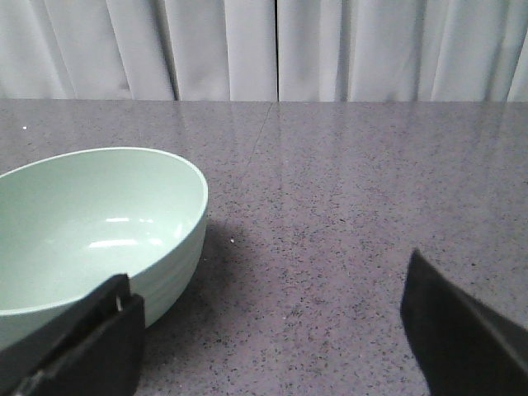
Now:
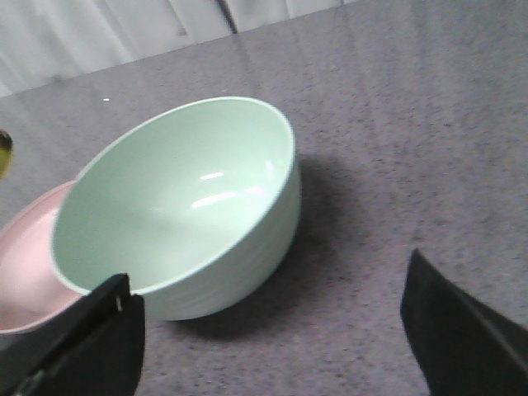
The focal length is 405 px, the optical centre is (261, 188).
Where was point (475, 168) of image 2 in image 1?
[356, 260]
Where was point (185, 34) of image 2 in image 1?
[127, 88]
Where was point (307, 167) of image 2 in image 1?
[213, 232]
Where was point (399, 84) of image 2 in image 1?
[309, 178]
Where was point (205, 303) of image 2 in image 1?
hidden
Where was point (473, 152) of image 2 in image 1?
[357, 246]
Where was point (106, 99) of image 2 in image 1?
[25, 127]
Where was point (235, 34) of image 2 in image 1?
[176, 101]
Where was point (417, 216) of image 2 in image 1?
[300, 293]
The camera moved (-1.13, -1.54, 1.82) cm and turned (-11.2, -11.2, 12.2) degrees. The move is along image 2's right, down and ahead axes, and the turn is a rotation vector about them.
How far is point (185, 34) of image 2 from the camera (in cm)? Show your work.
Same point in image 1: (127, 88)
Lens distortion: small
Corrected for the turn = (127, 88) rotated by (11.2, 11.2, -12.2) degrees = (178, 30)
Shift in x = 178 - 185 = -7 px, too small to triangulate
Depth by eye ~ 75.0 cm
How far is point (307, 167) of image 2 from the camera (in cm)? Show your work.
Same point in image 1: (213, 232)
Lens distortion: small
Corrected for the turn = (213, 232) rotated by (11.2, 11.2, -12.2) degrees = (294, 154)
Shift in x = 294 - 307 = -13 px
Pixels from centre = 294 - 261 = 33 px
Depth = (focal length * move right - pixels from centre * move ahead) / shift = (405 * (-1.13) - 33 * 1.82) / (-13) = (-457.65 - 60.06) / (-13) = -517.71 / (-13) = 39.8 cm
